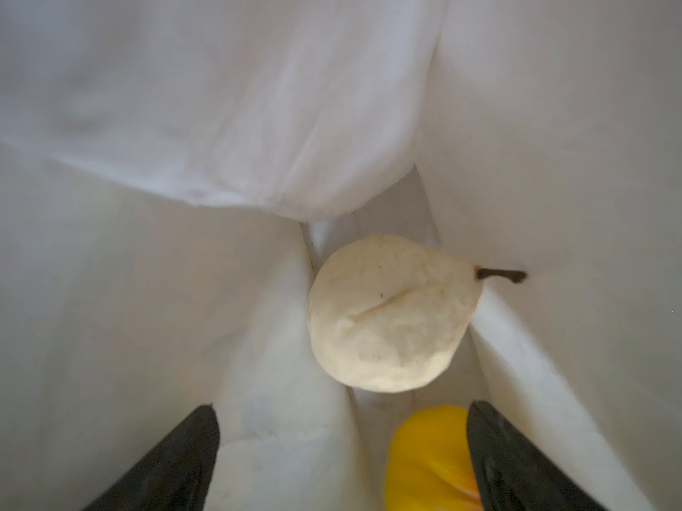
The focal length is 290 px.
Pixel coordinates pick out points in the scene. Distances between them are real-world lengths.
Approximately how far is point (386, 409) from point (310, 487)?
0.213 feet

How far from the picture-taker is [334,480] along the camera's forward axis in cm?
15.3

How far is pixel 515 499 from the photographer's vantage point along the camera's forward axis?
3.00 inches

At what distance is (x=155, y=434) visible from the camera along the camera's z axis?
0.088 meters

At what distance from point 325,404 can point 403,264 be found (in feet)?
0.289

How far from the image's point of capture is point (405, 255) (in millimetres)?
127

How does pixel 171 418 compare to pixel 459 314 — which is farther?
pixel 459 314

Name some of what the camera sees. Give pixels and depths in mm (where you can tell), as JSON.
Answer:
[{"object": "smooth orange fruit", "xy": [427, 460]}, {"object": "matte cream pear", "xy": [392, 316], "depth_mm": 119}]

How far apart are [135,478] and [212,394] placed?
0.149 ft

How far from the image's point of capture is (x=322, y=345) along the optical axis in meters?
0.129

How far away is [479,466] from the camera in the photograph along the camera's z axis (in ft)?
0.281

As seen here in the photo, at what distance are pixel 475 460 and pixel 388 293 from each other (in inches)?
2.31

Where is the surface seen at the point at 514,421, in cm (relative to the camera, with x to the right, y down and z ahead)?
(9.9, 8.9, 16.6)

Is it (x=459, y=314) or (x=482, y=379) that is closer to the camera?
(x=459, y=314)

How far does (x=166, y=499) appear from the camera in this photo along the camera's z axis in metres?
0.070

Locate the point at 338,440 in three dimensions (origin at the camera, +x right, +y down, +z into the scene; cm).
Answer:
(-0.1, 9.6, 16.1)

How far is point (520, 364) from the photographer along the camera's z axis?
0.133 metres

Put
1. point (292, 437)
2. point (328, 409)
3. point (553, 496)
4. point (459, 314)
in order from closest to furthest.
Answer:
point (553, 496) → point (459, 314) → point (292, 437) → point (328, 409)
